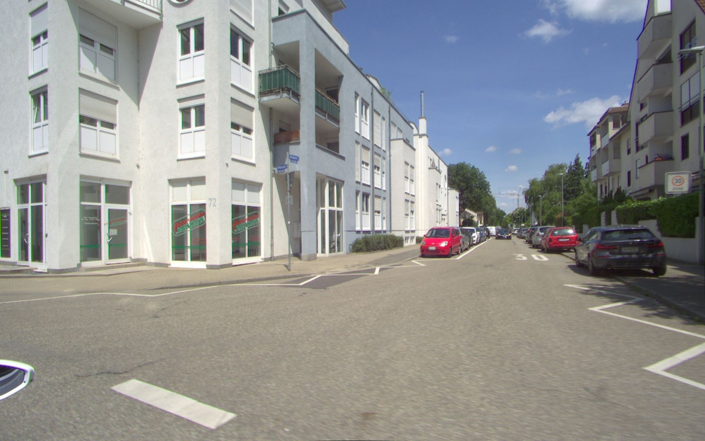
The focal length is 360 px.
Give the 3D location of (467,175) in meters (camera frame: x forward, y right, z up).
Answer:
(66.13, 20.99, 9.15)

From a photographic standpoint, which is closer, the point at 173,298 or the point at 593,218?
the point at 173,298

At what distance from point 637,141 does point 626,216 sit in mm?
10718

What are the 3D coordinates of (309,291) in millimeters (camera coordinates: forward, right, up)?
(8783, -1050, -1518)

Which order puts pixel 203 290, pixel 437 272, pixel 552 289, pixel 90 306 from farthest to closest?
pixel 437 272 → pixel 203 290 → pixel 552 289 → pixel 90 306

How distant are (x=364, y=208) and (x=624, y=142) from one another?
1059 inches

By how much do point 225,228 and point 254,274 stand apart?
2.60m

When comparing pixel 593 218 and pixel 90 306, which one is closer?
pixel 90 306

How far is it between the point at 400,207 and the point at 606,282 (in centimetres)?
1747

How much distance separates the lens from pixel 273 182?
16341mm

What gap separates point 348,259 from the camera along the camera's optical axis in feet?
55.3

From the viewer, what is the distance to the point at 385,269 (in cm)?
1357

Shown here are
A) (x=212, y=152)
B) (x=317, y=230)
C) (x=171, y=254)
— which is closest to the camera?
(x=212, y=152)

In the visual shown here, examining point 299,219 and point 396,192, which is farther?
point 396,192

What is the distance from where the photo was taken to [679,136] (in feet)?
65.8

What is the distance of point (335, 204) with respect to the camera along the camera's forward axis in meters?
18.5

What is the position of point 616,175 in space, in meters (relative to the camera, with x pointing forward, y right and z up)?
(35.03, 25.65, 4.79)

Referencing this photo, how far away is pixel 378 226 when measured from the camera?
24.7m

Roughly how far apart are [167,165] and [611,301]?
14.9 m

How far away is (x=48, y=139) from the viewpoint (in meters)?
12.9

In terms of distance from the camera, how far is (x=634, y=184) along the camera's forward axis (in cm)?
2721

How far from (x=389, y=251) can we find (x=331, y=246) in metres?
4.27

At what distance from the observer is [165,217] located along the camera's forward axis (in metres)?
14.3
